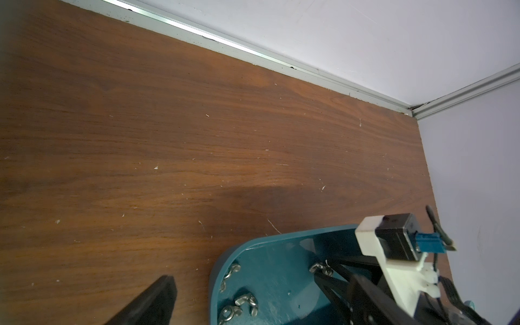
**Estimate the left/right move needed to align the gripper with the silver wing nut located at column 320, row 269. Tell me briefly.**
Best guess: 93 millimetres right.

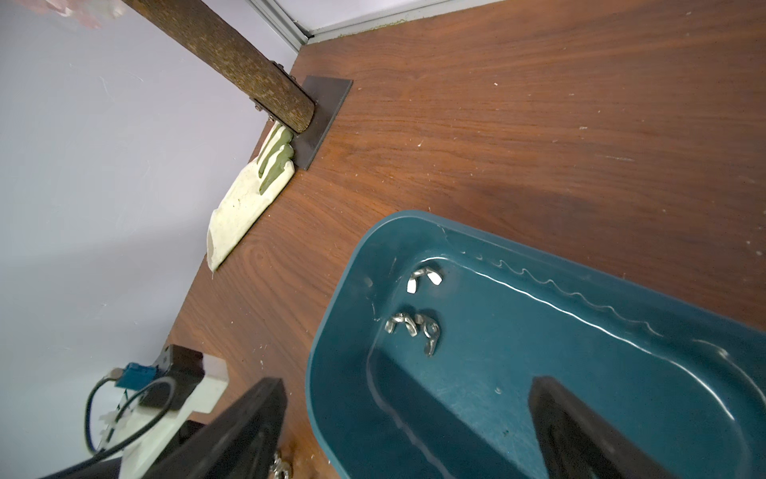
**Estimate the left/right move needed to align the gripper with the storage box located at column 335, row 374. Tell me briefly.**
Best guess: 50 millimetres left.

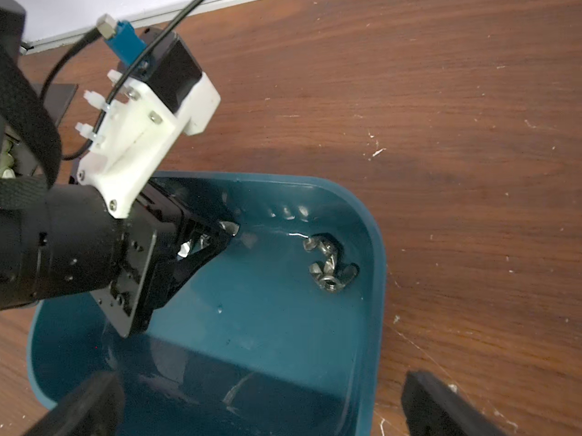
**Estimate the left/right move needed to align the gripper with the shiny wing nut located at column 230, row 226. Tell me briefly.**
Best guess: 16 millimetres left.

